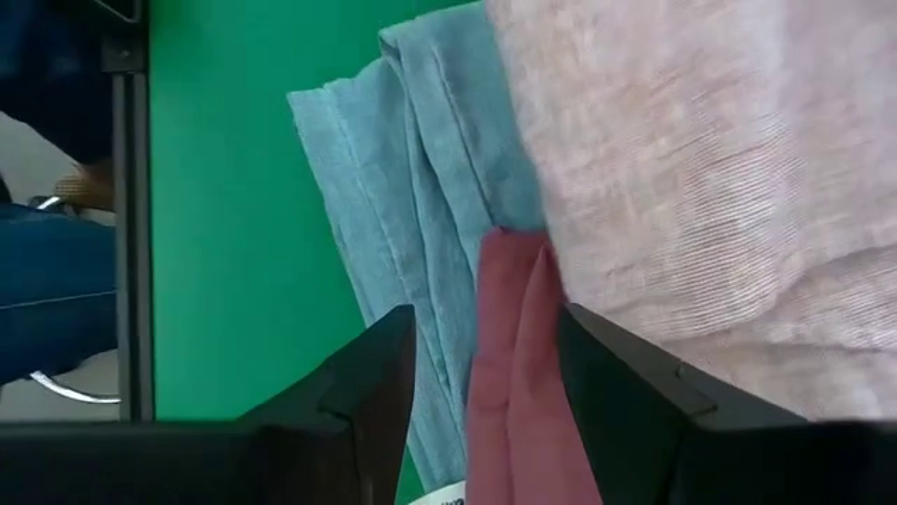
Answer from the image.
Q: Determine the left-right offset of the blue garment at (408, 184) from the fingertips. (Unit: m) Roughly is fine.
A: 0.03 metres left
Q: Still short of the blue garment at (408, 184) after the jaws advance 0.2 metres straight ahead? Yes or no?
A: No
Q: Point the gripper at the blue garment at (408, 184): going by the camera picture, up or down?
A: Up
